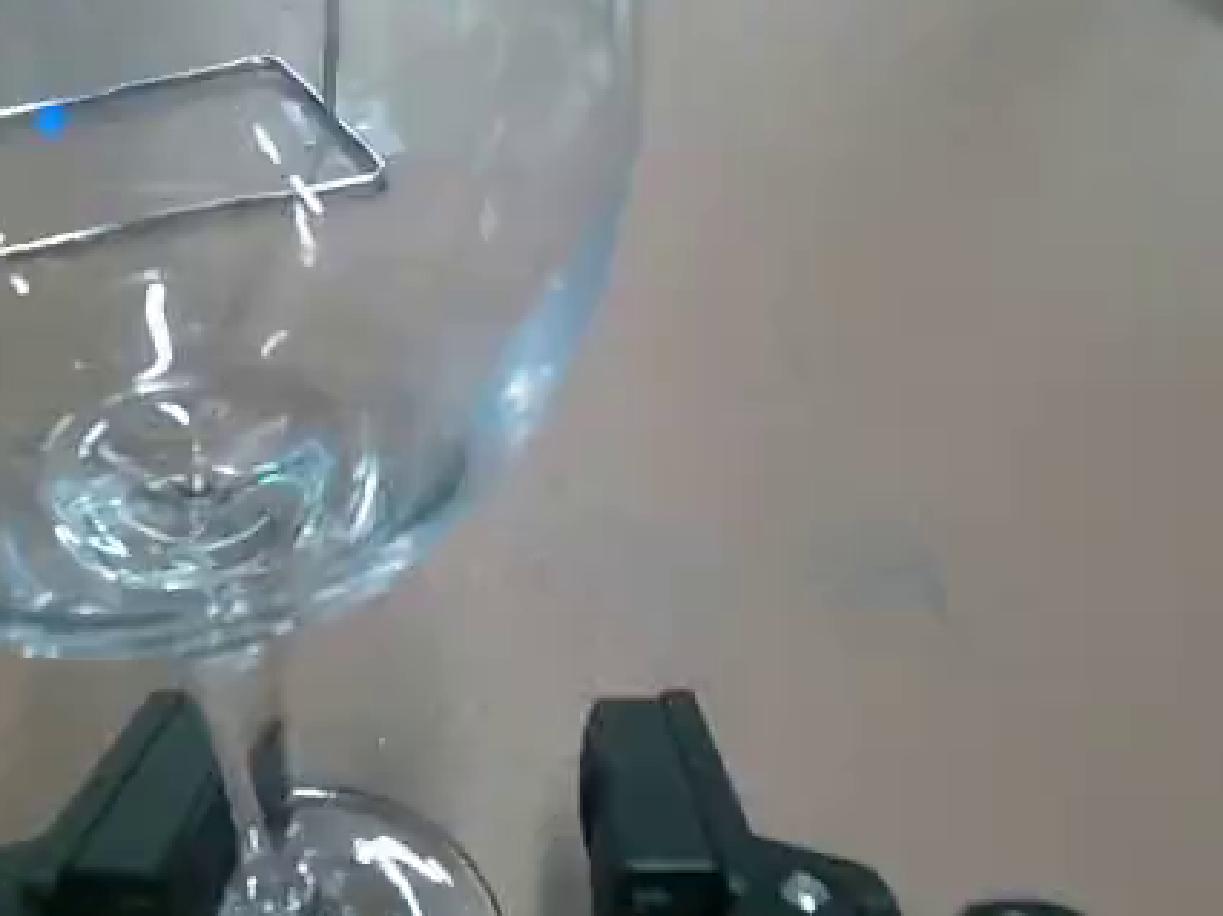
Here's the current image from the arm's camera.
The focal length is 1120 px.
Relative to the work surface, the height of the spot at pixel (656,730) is 0.055 m.
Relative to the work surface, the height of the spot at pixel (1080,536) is 0.000 m.
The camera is 0.175 m above the work surface.
